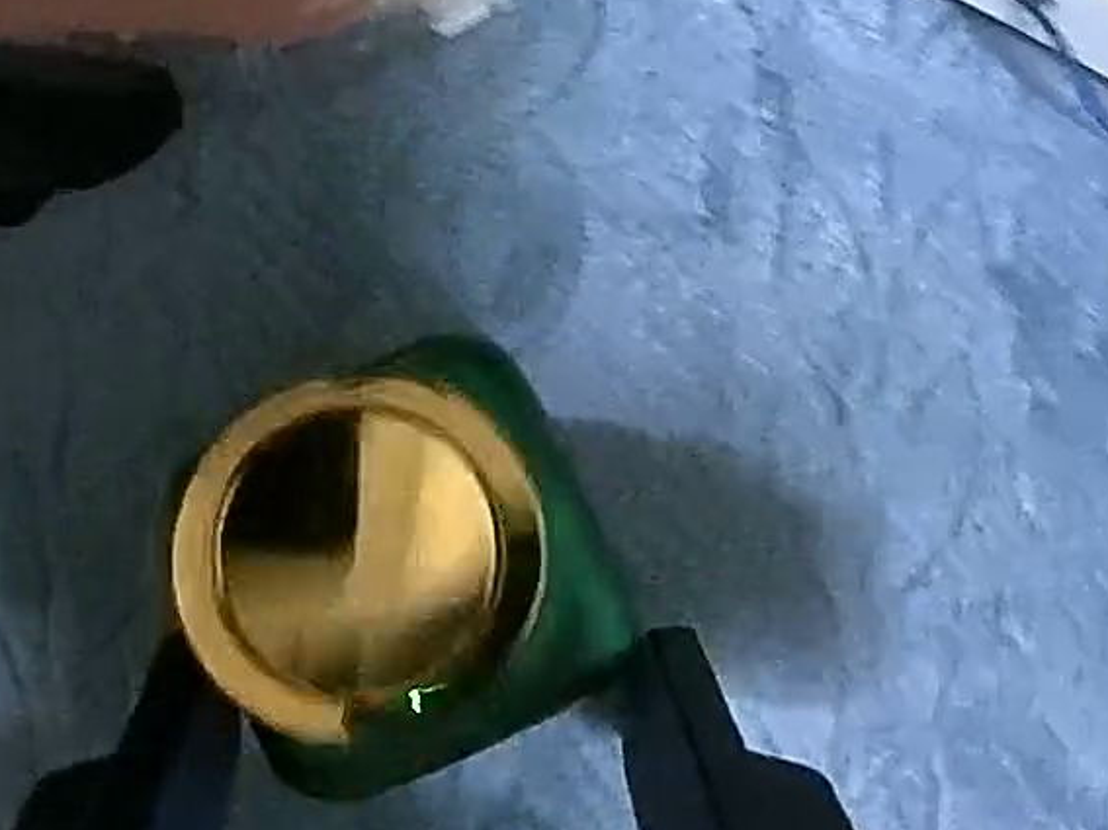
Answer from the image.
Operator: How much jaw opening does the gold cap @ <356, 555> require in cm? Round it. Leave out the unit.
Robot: 3
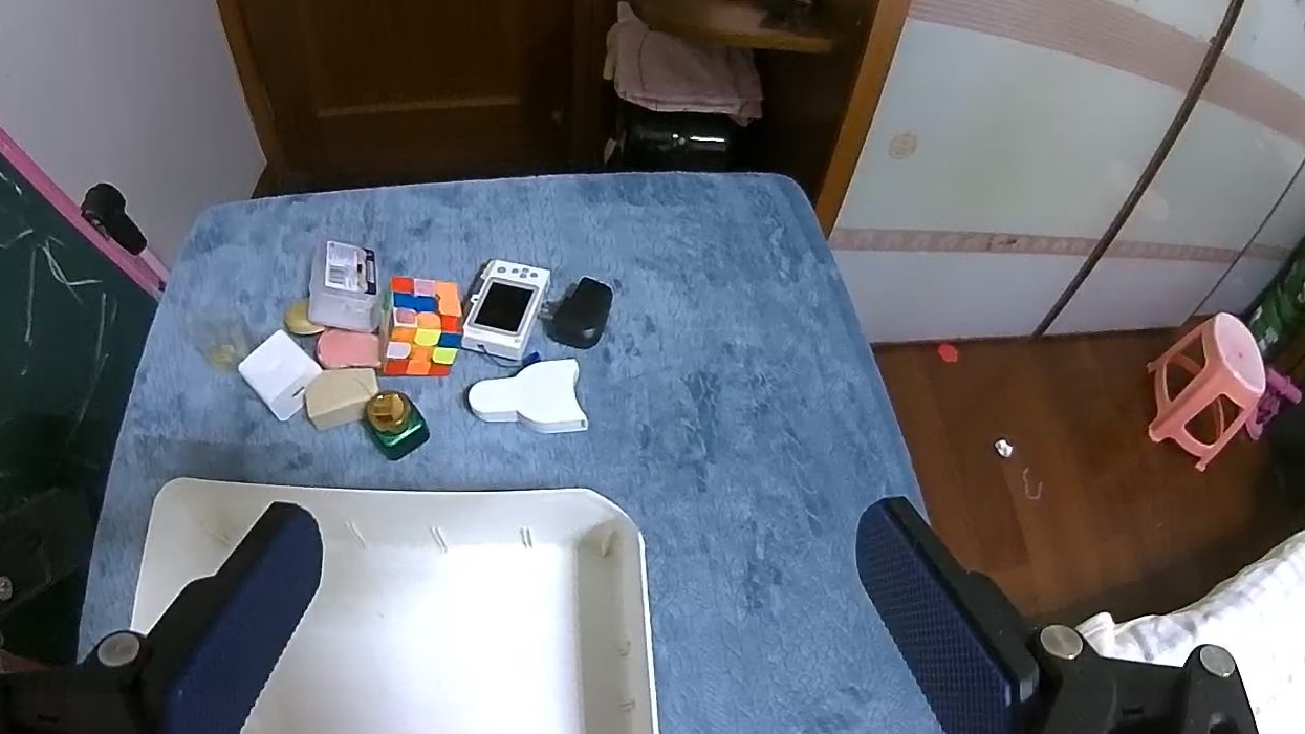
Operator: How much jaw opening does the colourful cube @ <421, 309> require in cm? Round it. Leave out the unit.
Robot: 6
